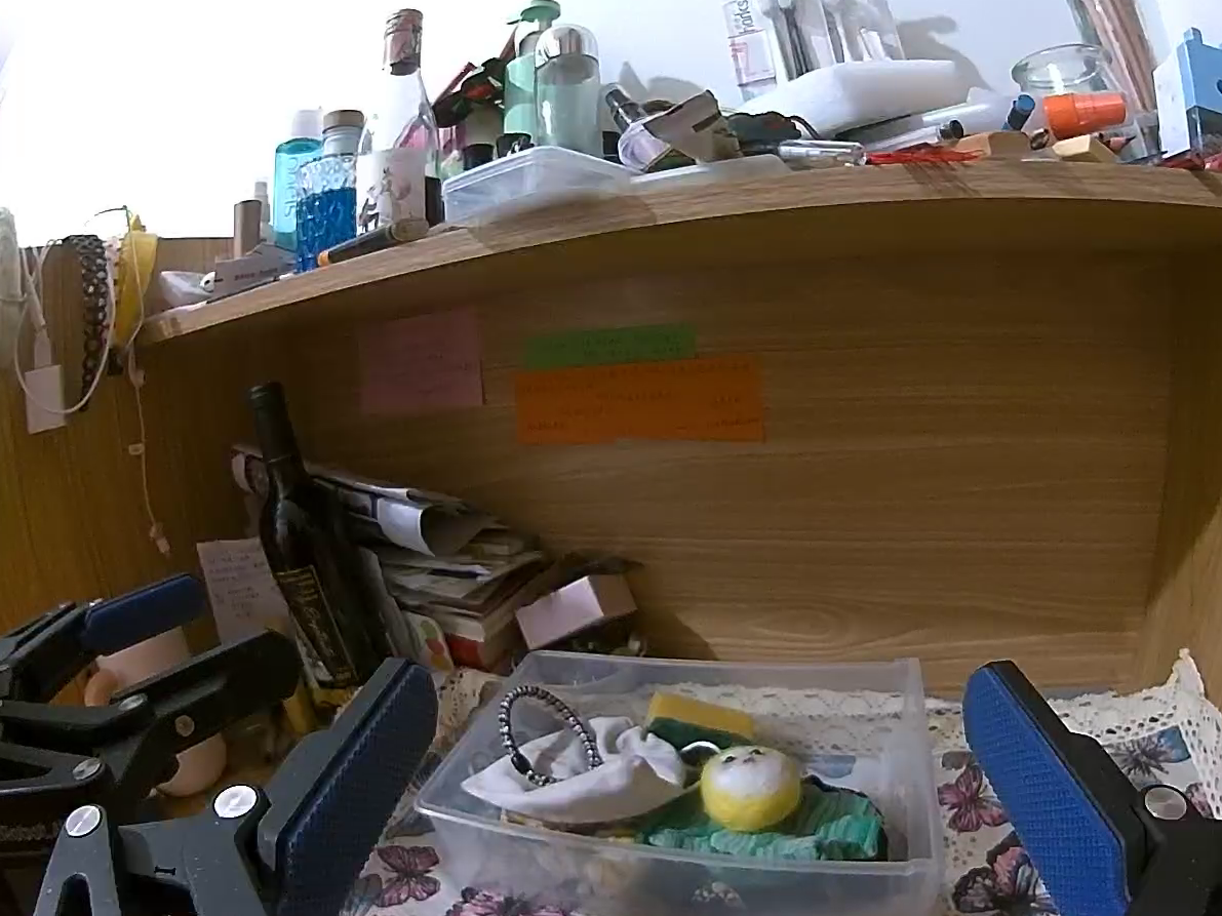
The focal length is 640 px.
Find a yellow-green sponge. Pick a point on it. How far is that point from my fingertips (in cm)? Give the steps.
Where the fingertips would meet: pixel (703, 667), depth ≈ 12.9 cm
Yellow-green sponge: pixel (700, 716), depth ≈ 37.3 cm
Forward = object depth − fingertip depth = 37.3 − 12.9 = 24.4 cm
Right of the fingertips ≈ 0.0 cm
Down from the fingertips ≈ 10.1 cm
Straight-line distance = √(forward² + right² + down²) = √(24.4² + 0.0² + 10.1²) = 26.4 cm
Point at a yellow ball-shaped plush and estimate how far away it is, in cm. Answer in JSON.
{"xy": [750, 786], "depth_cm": 27.1}
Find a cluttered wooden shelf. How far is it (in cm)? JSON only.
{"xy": [766, 197], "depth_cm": 22.1}
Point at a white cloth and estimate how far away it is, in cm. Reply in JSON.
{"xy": [569, 783], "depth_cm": 28.1}
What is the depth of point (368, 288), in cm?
30.0
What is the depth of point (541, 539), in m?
0.542
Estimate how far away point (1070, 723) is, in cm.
35.5
